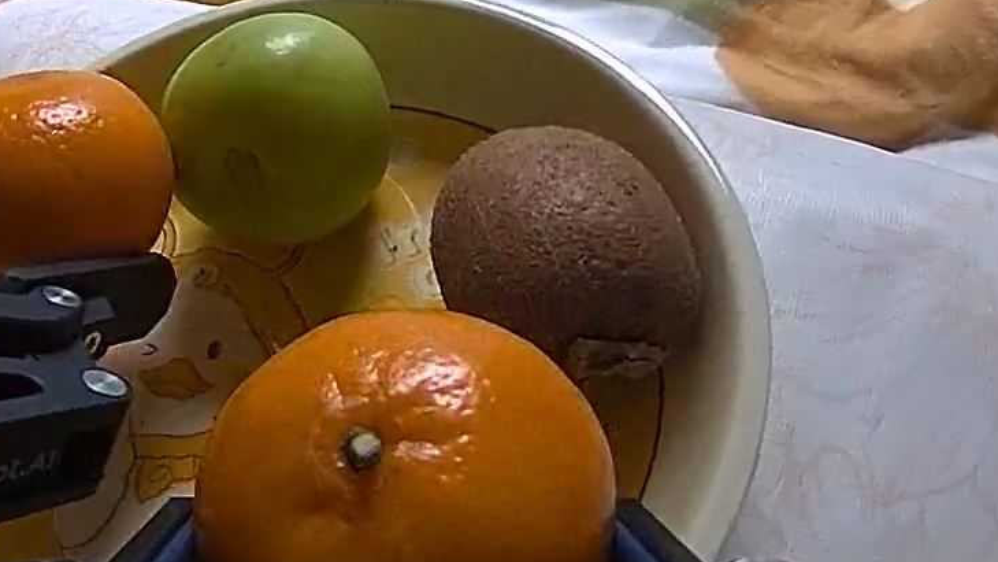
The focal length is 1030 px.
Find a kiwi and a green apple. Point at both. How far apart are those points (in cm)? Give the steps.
Kiwi: pixel (559, 235), depth ≈ 19.2 cm
Green apple: pixel (278, 111), depth ≈ 21.9 cm
Difference across the image ≈ 6.3 cm
Depth difference = 21.9 - 19.2 = 2.7 cm
Total distance = √(difference across the image² + depth difference²) = √(6.3² + 2.7²) = 6.9 cm
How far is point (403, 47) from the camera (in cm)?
25.7
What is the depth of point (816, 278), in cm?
22.7
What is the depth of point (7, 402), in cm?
13.4
